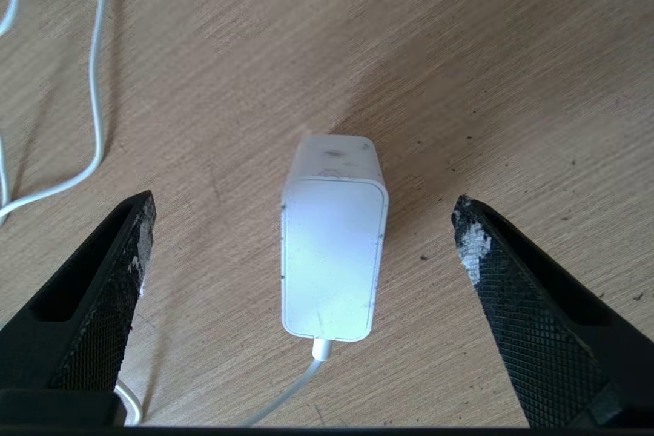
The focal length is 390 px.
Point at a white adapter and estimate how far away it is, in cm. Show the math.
Location: (334, 195)
Edge pixels: (281, 243), (381, 251)
Size in pixels = √((381 − 281)² + (251 − 243)²) = 100 px
Actual size ≈ 2.8 cm
Depth = focal length × actual size ÷ size in pixels = 390 × 2.8 ÷ 100 = 10.9 cm
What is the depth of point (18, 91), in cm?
17.1
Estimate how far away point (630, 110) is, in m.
0.141
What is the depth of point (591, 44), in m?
0.137
